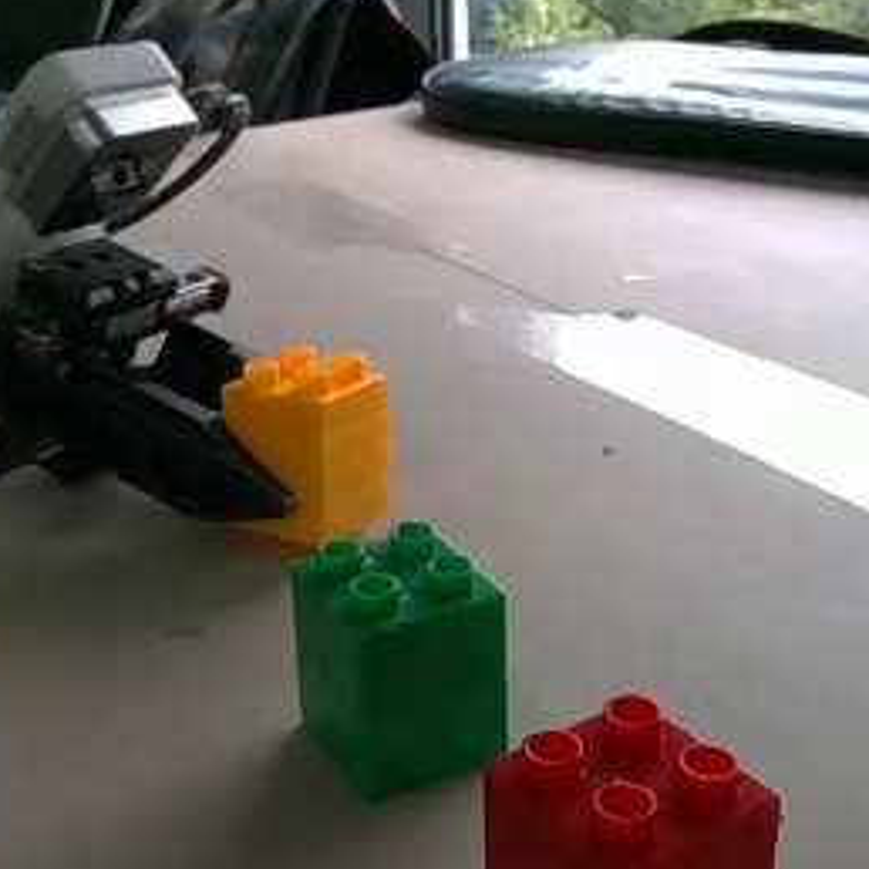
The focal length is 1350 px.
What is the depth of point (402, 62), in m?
1.102
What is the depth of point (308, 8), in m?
1.063
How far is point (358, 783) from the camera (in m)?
0.249
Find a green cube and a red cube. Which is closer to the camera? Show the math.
Green cube: at (395, 618), depth ≈ 23.9 cm
Red cube: at (628, 833), depth ≈ 17.7 cm
Compare the depths: 17.7 < 23.9
Closer: red cube
